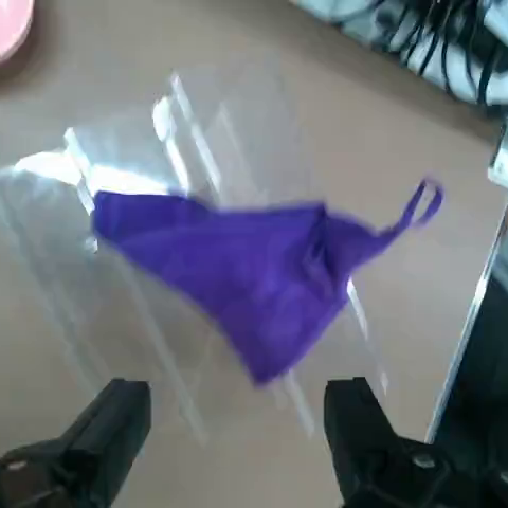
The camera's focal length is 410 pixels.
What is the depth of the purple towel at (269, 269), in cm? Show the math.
Physical span ≈ 13.3 cm
Endpoints: (267, 210), (273, 378)
Span in pixels = sqrt((273 - 267)^2 + (378 - 210)^2) = 168 px
Depth = focal length * physical span / span in pixels = 410 * 13.3 / 168 = 32.5 cm
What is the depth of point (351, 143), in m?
0.481
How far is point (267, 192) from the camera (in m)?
0.454
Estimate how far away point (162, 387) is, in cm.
43.7
